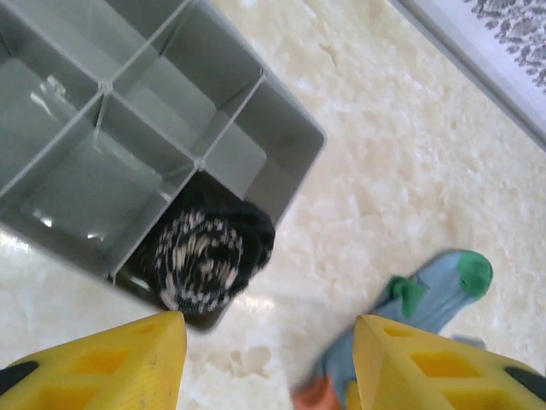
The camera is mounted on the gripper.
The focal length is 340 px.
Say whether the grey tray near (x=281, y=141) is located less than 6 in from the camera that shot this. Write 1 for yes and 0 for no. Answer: 0
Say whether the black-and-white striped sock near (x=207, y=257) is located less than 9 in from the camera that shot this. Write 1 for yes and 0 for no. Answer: 1
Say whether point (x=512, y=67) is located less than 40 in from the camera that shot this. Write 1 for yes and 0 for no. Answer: 1
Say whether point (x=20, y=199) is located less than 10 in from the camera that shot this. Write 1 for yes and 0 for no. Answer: 1
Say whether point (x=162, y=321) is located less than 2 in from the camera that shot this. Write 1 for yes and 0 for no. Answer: 0
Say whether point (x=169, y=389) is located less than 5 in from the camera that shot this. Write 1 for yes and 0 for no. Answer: 1
